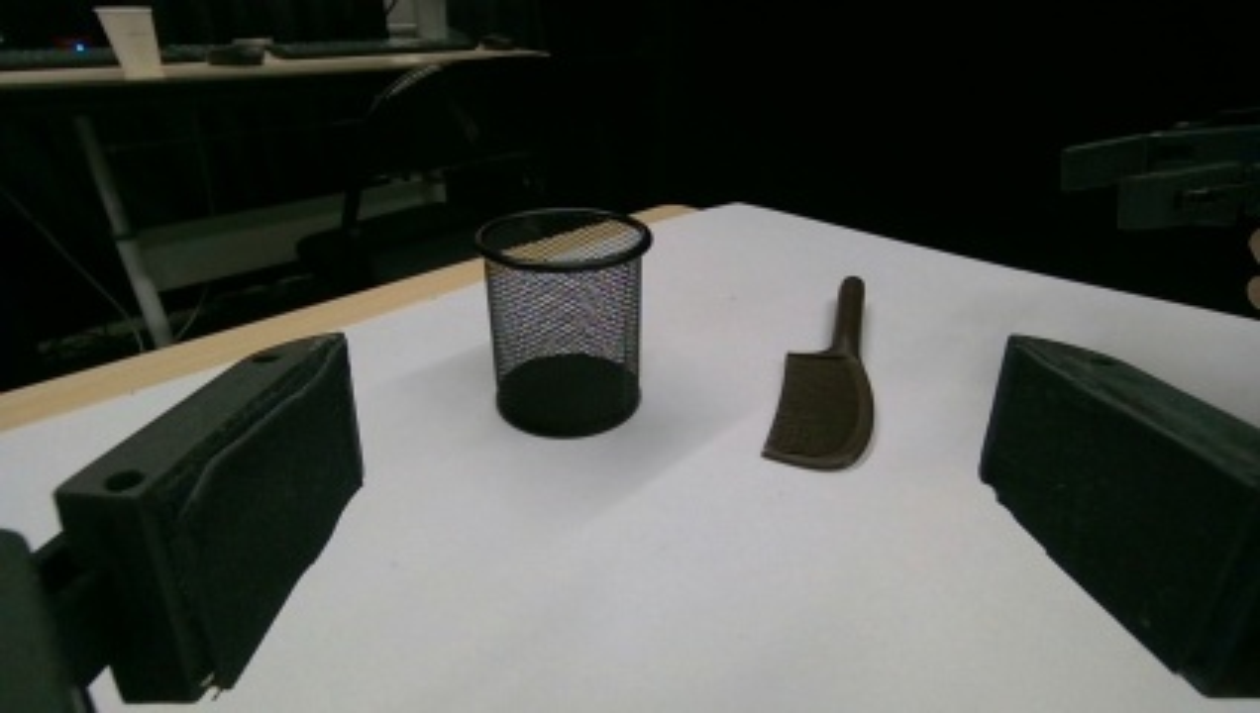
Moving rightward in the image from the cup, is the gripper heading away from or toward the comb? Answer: Toward
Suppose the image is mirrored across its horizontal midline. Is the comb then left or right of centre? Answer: Right
